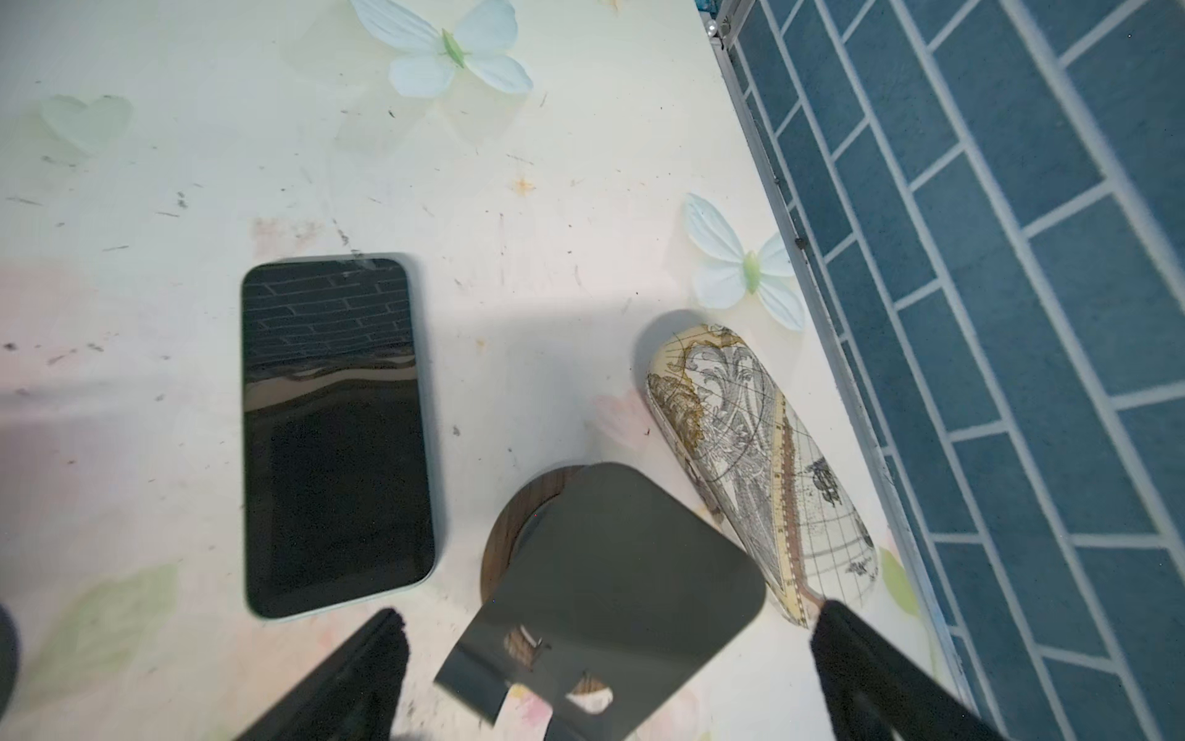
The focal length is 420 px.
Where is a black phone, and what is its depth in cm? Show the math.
Pixel: (339, 502)
Edge pixels: (330, 259), (341, 601)
Apparent size = sqrt((341 - 330)^2 + (601 - 259)^2) = 342 px
Real size: about 14.8 cm
Distance from the camera = focal length * real size / apparent size = 420 * 14.8 / 342 = 18.2 cm
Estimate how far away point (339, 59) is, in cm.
25.0
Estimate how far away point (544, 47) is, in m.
0.300
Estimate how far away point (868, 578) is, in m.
0.211
